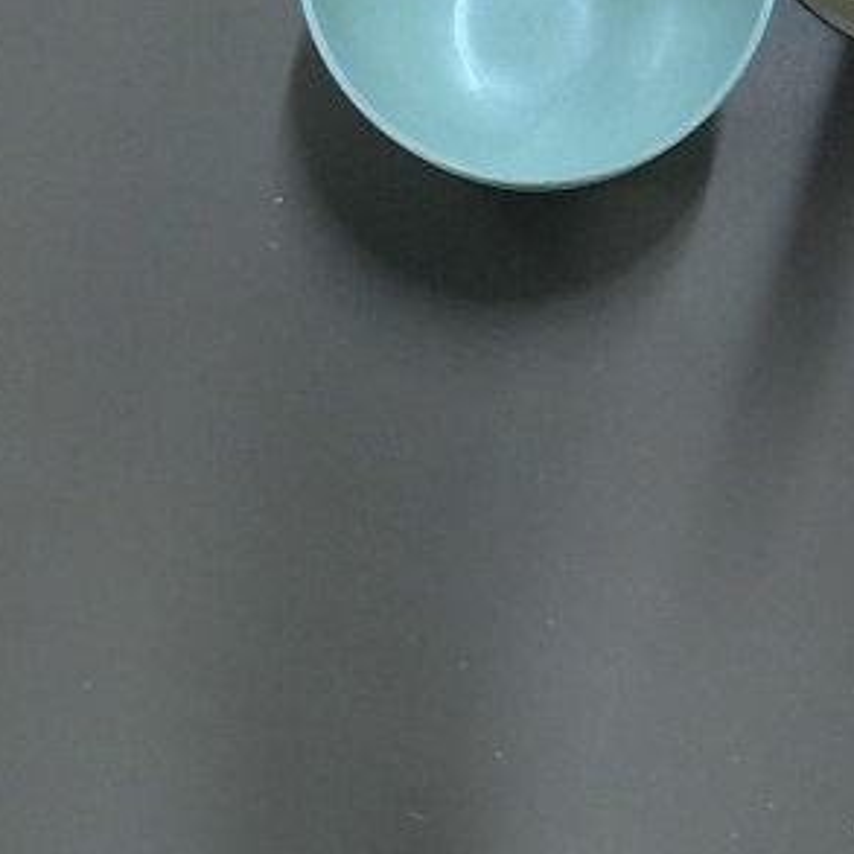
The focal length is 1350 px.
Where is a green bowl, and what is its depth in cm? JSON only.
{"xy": [534, 30], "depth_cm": 41.9}
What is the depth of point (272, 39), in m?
0.43
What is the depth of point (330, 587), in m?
0.43
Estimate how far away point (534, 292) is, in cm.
42.7
